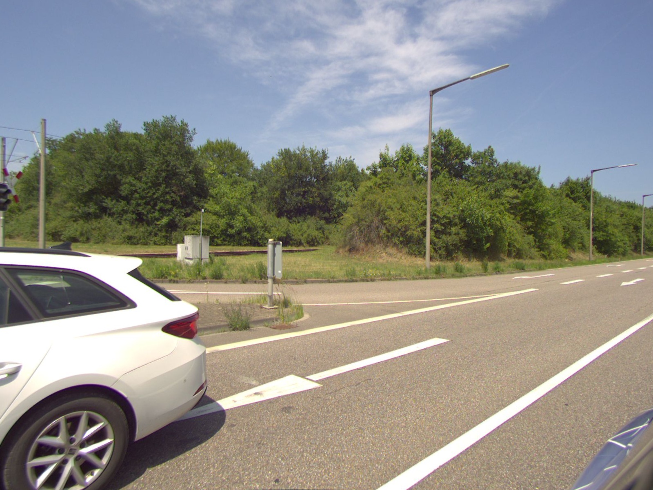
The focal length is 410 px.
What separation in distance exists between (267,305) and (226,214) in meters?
35.6

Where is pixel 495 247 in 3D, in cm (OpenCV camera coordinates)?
(1231, 17, 3069)

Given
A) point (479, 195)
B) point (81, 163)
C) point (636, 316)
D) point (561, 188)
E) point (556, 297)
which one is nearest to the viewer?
point (636, 316)

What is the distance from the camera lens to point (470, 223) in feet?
90.9

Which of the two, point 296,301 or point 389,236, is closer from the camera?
point 296,301

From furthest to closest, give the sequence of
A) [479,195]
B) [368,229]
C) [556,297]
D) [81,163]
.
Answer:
[81,163]
[368,229]
[479,195]
[556,297]

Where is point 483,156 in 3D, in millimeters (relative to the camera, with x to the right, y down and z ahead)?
(12533, -6829, 33464)

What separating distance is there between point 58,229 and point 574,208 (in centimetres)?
5048

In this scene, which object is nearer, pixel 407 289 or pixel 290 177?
pixel 407 289

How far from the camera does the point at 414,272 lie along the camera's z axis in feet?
61.3

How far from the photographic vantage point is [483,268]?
924 inches

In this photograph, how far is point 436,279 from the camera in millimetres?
18158

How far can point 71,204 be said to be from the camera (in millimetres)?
38087

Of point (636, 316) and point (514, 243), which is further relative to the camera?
point (514, 243)

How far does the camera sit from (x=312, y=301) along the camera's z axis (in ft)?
34.7

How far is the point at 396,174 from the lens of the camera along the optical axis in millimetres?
31185

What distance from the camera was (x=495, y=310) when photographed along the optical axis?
31.5ft

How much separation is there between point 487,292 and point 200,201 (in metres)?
35.8

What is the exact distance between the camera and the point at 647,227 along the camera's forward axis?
6249 centimetres

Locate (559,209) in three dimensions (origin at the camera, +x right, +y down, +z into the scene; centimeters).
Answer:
(1948, -291, 3563)

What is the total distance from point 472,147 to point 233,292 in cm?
2619

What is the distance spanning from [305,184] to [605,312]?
4696 cm

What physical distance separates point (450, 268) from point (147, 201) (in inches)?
1207
